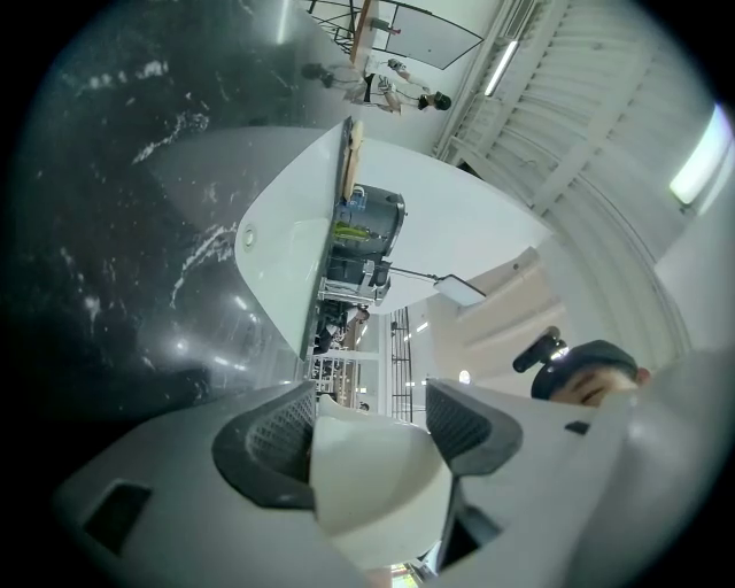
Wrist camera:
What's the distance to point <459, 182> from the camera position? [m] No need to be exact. 1.0
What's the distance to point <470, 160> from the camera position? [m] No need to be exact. 2.4
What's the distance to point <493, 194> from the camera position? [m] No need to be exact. 1.0
